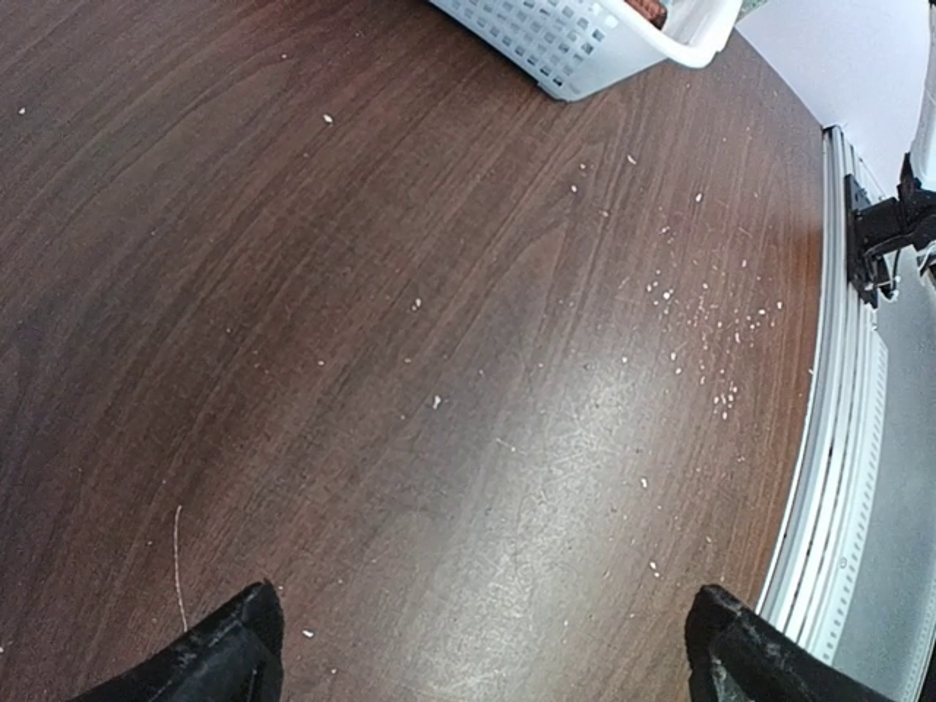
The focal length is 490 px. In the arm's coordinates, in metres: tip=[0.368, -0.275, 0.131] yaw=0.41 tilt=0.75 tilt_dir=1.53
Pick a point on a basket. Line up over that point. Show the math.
Basket: at (579, 47)
Going straight down, the gripper lands at: (380, 547)
Error right in the picture ≈ 0.082 m
Error up in the picture ≈ 0.262 m
Picture right, in the arm's axes = (cos(yaw), sin(yaw)) = (cos(0.41), sin(0.41)) = (0.917, 0.399)
Picture up, in the arm's axes = (-sin(yaw), cos(yaw)) = (-0.399, 0.917)
Move = error right · picture right + error up · picture up = 0.082 · (0.917, 0.399) + 0.262 · (-0.399, 0.917) = (-0.029, 0.273) m
Goal = tip + move = (0.368, -0.275) + (-0.029, 0.273) = (0.339, -0.002) m
Distance to move = √((-0.029)² + 0.273²) = 0.275 m
Lined up to begin with (within 0.02 m)? 0.275 ≥ 0.02, so no
